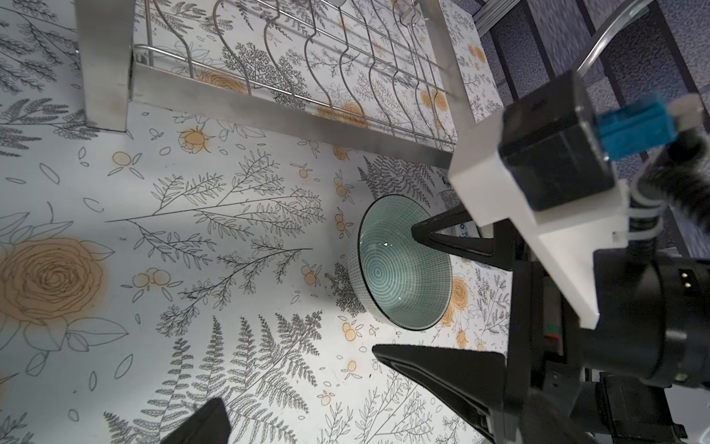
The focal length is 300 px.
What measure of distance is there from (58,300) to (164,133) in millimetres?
118

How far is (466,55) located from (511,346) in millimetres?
661

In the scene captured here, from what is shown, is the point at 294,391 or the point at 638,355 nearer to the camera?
the point at 638,355

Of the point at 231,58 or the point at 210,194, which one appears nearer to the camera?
the point at 210,194

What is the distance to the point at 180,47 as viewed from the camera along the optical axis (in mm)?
258

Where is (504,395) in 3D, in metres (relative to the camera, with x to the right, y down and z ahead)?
(0.063, 0.068, 0.119)

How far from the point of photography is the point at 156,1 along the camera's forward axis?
25.8 cm

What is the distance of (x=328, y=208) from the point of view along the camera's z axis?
29.5 centimetres

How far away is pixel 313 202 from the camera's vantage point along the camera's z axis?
0.29 meters

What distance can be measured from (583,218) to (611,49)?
0.76m

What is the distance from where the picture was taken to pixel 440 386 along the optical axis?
146mm

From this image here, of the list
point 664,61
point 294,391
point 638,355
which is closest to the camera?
point 638,355

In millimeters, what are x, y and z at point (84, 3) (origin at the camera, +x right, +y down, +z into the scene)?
(-114, -86, 139)

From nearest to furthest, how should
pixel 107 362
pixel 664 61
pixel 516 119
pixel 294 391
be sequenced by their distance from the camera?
1. pixel 516 119
2. pixel 107 362
3. pixel 294 391
4. pixel 664 61

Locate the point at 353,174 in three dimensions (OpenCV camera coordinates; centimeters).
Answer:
(0.0, -4.7, 33.1)

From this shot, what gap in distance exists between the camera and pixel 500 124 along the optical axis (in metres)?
0.10

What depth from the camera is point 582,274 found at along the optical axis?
112 millimetres

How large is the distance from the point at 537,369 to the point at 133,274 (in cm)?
22.5

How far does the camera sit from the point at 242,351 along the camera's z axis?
0.21 m

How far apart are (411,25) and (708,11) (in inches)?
20.29

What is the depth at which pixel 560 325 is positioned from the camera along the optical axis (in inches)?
5.06

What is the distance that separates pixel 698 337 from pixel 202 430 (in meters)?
0.19

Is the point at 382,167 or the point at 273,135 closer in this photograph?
the point at 273,135
